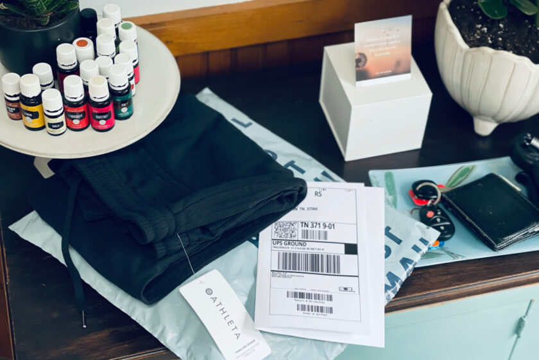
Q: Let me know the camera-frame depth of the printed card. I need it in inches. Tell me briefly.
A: The printed card sits about 49.6 inches away.
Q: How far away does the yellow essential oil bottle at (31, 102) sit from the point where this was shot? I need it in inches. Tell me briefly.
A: It's roughly 43.2 inches from the lens.
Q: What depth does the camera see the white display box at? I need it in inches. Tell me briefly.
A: Maybe 49.1 inches.
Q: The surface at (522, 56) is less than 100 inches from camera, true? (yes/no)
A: Yes
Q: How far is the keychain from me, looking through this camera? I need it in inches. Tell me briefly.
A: Estimated at 48.6 inches.
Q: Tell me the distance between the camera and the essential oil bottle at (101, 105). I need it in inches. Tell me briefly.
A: The essential oil bottle at (101, 105) sits about 43.5 inches away.
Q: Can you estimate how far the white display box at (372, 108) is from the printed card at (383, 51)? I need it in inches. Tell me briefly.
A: I get 3.1 inches.
